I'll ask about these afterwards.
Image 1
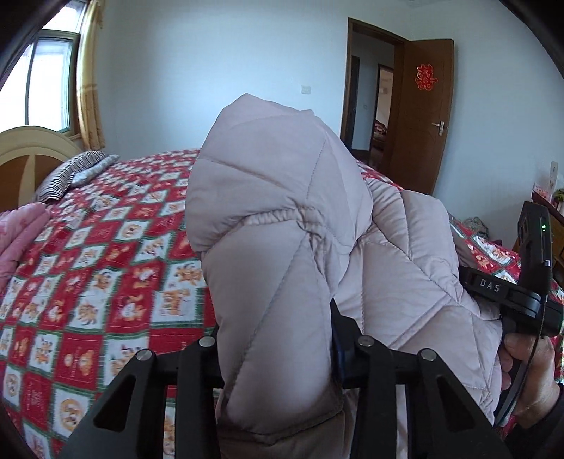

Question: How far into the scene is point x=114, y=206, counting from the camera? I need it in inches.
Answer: around 21.0 inches

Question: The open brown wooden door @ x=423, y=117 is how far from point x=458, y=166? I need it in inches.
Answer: around 26.4 inches

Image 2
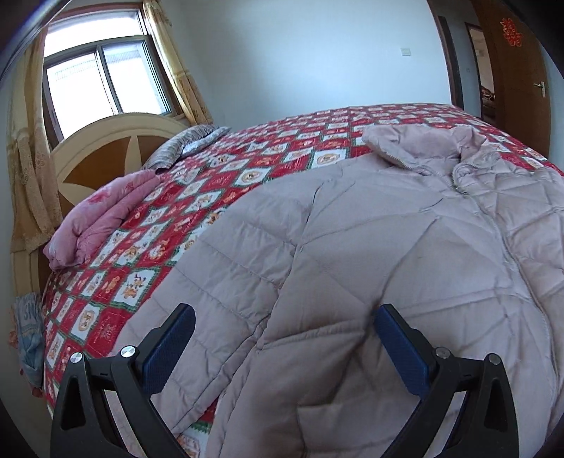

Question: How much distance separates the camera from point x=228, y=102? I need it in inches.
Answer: around 76.2 inches

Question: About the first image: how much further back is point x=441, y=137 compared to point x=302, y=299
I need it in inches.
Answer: around 57.9 inches

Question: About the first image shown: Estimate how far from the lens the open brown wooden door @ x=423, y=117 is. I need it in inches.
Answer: around 66.5 inches

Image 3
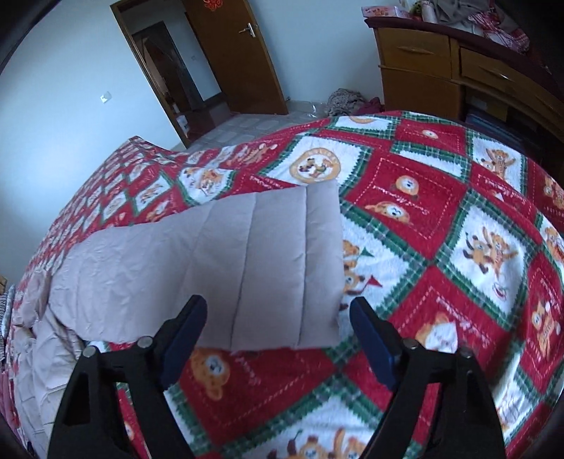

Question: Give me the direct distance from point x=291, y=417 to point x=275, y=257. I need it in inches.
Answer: around 4.5 inches

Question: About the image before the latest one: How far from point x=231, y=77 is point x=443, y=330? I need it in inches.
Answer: around 98.9 inches

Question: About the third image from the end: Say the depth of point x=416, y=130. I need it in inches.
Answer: around 73.2 inches

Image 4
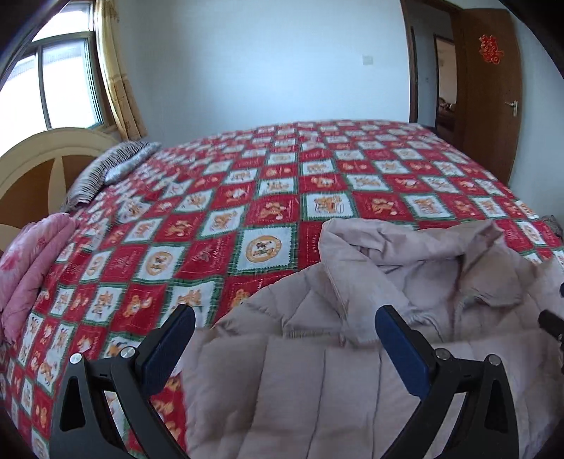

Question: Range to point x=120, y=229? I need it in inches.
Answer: around 16.5 inches

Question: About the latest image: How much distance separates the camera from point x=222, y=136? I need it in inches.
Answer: around 39.9 inches

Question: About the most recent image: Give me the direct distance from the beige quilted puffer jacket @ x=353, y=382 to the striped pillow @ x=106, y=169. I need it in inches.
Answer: around 50.2 inches

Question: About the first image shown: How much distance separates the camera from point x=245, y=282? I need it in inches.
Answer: around 3.2 inches

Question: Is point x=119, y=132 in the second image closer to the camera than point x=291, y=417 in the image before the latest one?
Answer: no

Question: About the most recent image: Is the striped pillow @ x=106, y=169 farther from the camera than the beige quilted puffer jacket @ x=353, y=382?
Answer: yes

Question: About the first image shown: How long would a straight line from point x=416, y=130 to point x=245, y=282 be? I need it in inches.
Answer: around 104.3 inches

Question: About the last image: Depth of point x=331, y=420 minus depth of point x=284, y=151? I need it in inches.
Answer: around -20.6 inches

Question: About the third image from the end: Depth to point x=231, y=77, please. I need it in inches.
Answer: around 68.5 inches

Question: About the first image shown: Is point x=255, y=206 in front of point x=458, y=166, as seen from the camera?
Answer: yes

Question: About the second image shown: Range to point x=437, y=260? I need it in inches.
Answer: around 4.7 inches

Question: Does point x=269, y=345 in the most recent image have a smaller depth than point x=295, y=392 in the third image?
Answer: no

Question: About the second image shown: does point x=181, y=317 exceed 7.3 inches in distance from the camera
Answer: no

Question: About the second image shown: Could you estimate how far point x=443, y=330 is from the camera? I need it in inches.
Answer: around 3.5 inches

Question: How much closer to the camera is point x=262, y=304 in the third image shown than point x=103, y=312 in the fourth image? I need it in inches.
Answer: 4.3 inches

